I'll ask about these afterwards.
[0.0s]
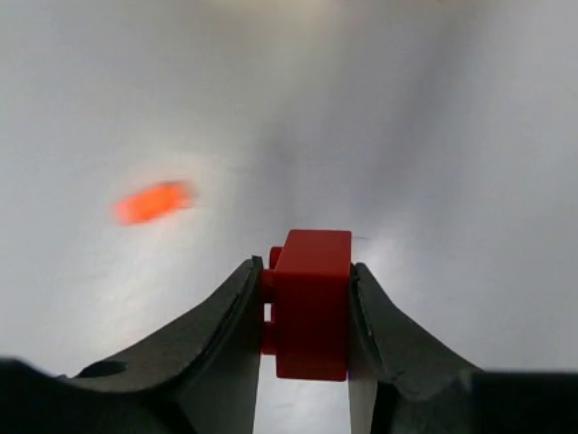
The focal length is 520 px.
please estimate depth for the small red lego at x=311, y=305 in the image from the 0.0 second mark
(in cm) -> 13.1
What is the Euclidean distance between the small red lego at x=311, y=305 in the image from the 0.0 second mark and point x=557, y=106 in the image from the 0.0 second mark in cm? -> 15.8
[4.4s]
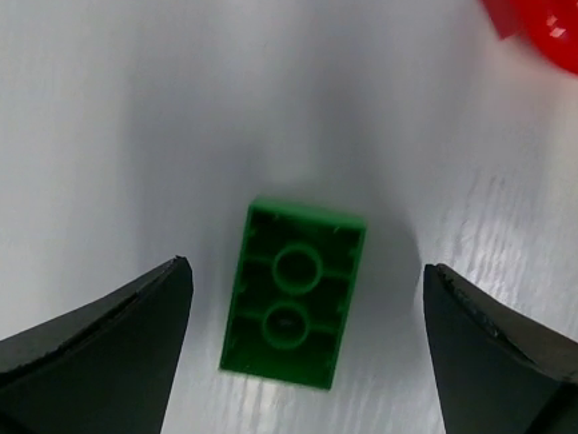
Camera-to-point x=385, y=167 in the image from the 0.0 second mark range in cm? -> 22.2
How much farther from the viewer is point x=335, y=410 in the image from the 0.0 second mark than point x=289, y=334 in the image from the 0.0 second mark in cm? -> 10.9
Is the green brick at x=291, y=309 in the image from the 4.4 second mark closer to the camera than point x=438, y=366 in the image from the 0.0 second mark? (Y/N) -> N
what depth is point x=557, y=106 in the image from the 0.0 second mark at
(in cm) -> 21.8
